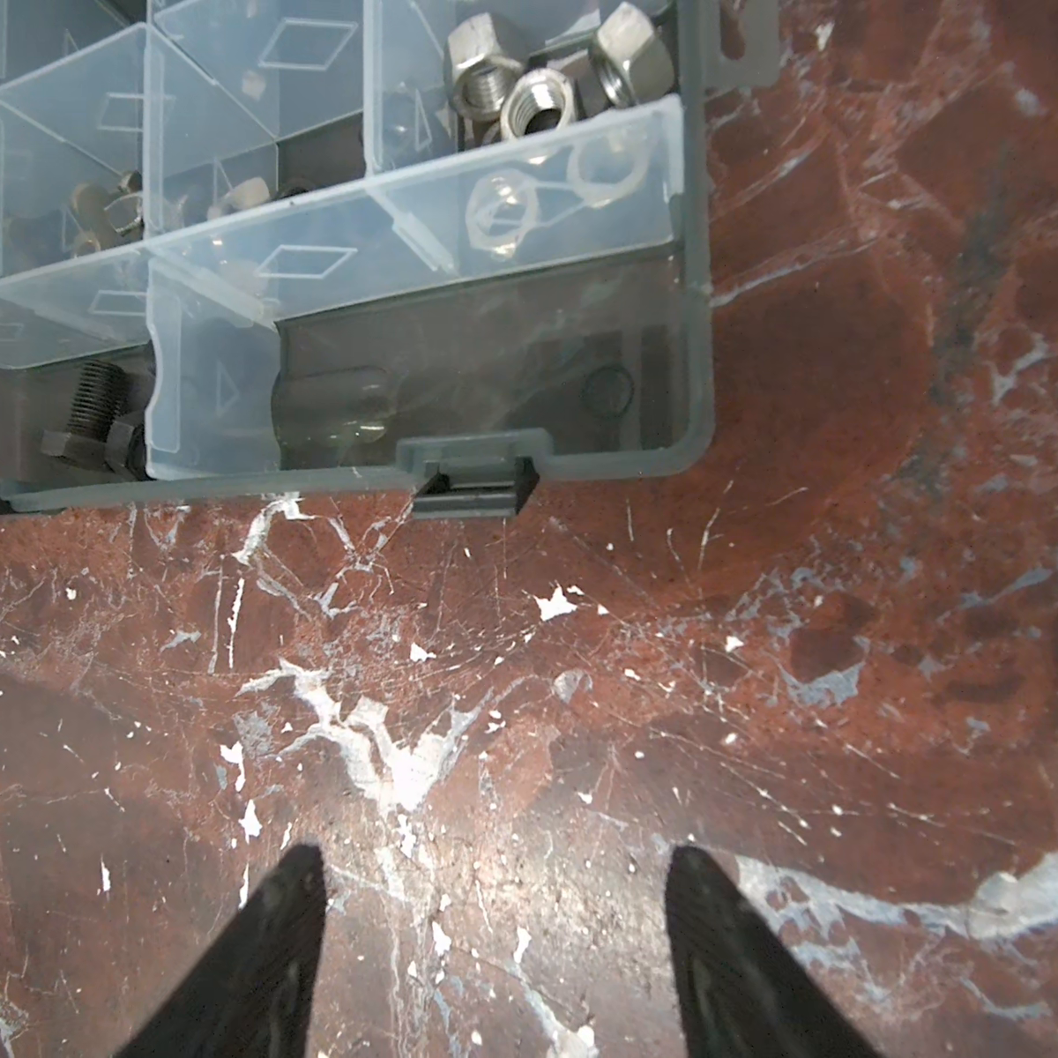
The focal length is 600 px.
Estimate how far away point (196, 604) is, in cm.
23.7
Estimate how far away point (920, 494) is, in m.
0.153
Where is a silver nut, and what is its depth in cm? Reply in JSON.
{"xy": [541, 104], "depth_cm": 17.8}
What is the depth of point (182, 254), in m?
0.170
